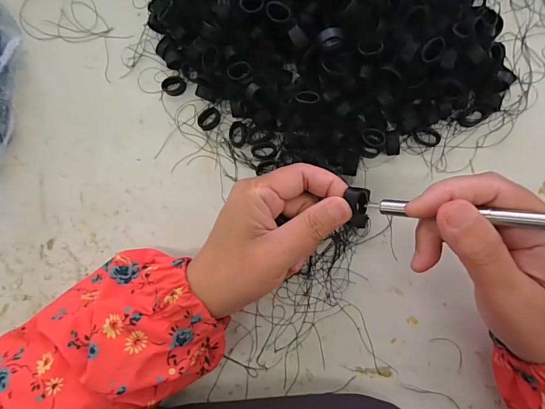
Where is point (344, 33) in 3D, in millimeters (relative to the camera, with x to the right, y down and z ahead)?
(57, -136, 284)

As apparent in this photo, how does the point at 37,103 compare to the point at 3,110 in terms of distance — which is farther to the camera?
the point at 37,103

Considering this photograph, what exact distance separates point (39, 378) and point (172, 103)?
0.774 feet

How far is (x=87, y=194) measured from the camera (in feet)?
1.077

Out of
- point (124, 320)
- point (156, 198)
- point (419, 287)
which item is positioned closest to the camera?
point (124, 320)

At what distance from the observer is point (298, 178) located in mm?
233

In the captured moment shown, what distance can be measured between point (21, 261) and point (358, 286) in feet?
0.988

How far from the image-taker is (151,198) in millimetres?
324

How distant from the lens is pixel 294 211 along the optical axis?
9.67 inches

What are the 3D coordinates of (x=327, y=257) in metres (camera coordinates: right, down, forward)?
(0.046, 0.044, 0.301)

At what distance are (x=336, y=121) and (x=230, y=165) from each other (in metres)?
0.100

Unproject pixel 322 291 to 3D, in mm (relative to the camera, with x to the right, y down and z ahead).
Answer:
(42, 73, 298)

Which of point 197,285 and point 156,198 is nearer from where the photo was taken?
point 197,285

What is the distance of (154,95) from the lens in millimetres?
333

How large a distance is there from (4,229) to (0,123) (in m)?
0.098

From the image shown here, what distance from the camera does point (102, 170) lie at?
331mm

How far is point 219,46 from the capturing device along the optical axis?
0.972ft

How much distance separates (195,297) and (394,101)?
0.210m

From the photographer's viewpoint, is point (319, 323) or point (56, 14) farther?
point (56, 14)

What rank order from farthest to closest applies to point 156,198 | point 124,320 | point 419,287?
point 156,198 > point 419,287 > point 124,320

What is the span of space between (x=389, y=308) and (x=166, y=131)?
0.249 meters

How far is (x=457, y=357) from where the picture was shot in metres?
0.282

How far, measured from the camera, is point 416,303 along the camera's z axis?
291 millimetres
